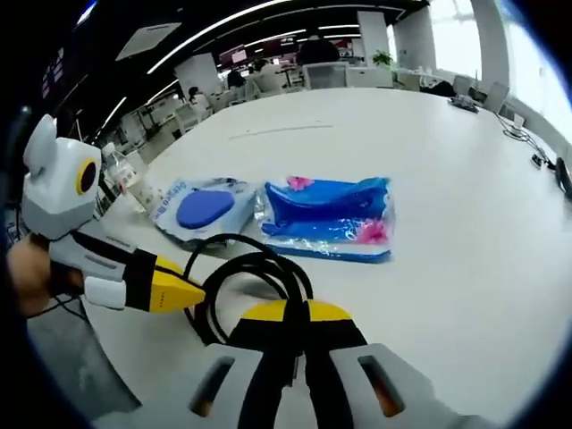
(1) Please identify which of pixel 437,114 and pixel 291,159 is nearest the camera. Use a full sentence.
Solution: From the camera's viewpoint, the closer of pixel 437,114 and pixel 291,159 is pixel 291,159.
(2) Need depth of pixel 407,244 from the camera. Roughly is fine. Use a full sentence.
Solution: The estimated depth of pixel 407,244 from the camera is 16 cm.
(3) In this picture, how far from the camera is the white table at 447,179? Roughly is fine. Use a full sentence.
Solution: By my estimate, the white table at 447,179 is 20 cm from the camera.
(4) Could you check which is nearer to the camera, pixel 318,205 or pixel 298,104? Use a full sentence.
Solution: Depth-wise, of pixel 318,205 and pixel 298,104, the nearer is pixel 318,205.
